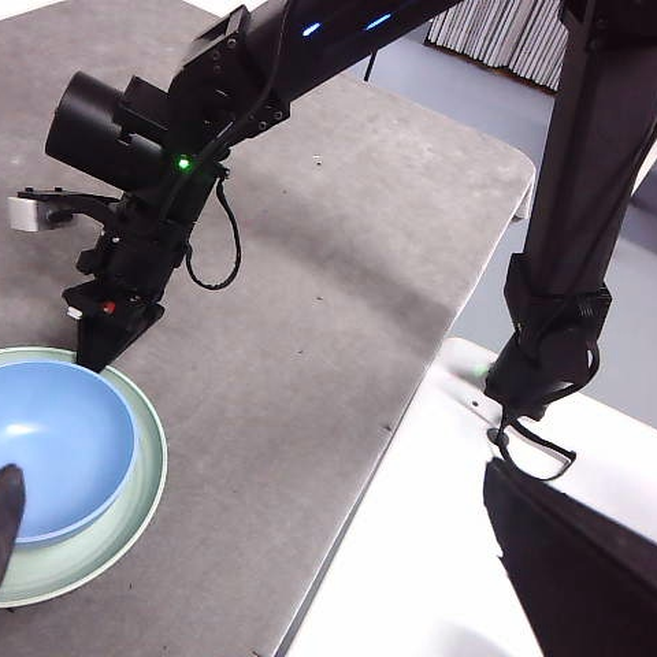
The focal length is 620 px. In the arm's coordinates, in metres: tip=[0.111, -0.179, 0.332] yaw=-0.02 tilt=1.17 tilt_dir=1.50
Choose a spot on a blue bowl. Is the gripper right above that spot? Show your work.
Blue bowl: at (49, 418)
Where the gripper would land: below the image
Gap right in the image ≈ -0.122 m
Gap up in the image ≈ 0.229 m
Image right, in the arm's axes = (cos(yaw), sin(yaw)) = (cos(-0.02), sin(-0.02)) = (1.000, -0.020)
Image up, in the arm's axes = (-sin(yaw), cos(yaw)) = (0.020, 1.000)
Move = gap right × image right + gap up × image up = -0.122 × (1.000, -0.020) + 0.229 × (0.020, 1.000) = (-0.117, 0.231) m
Goal = tip + move = (0.111, -0.179) + (-0.117, 0.231) = (-0.006, 0.052) m
Distance to move = √((-0.117)² + 0.231²) = 0.259 m
Lined up (within 0.02 m)? 0.259 ≥ 0.02, so no
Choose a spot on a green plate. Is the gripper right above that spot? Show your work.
Green plate: at (47, 571)
Where the gripper would land: below the image
Gap right in the image ≈ -0.097 m
Gap up in the image ≈ 0.118 m
Image right, in the arm's axes = (cos(yaw), sin(yaw)) = (cos(-0.02), sin(-0.02)) = (1.000, -0.020)
Image up, in the arm's axes = (-sin(yaw), cos(yaw)) = (0.020, 1.000)
Move = gap right × image right + gap up × image up = -0.097 × (1.000, -0.020) + 0.118 × (0.020, 1.000) = (-0.095, 0.120) m
Goal = tip + move = (0.111, -0.179) + (-0.095, 0.120) = (0.016, -0.059) m
Distance to move = √((-0.095)² + 0.120²) = 0.153 m
Lined up (within 0.02 m)? 0.153 ≥ 0.02, so no
